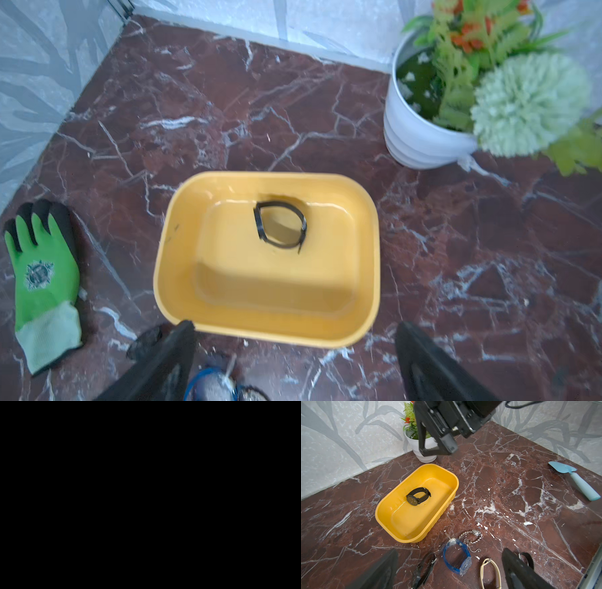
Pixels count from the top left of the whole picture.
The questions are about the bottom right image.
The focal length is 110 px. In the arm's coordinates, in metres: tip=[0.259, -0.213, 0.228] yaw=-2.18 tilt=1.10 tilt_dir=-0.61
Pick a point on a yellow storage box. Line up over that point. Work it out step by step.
Yellow storage box: pixel (411, 521)
Where the gripper would land: (452, 567)
Error right in the image ≈ -0.128 m
Error up in the image ≈ 0.119 m
Image right, in the arm's axes = (cos(yaw), sin(yaw)) = (cos(-2.18), sin(-2.18)) = (-0.572, -0.820)
Image up, in the arm's axes = (-sin(yaw), cos(yaw)) = (0.820, -0.572)
Move = error right · image right + error up · image up = -0.128 · (-0.572, -0.820) + 0.119 · (0.820, -0.572) = (0.171, 0.037) m
Target = tip + move = (0.259, -0.213) + (0.171, 0.037) = (0.430, -0.176) m
Distance to move = √(0.171² + 0.037²) = 0.175 m
Lined up already (within 0.02 m)? 0.175 ≥ 0.02, so no
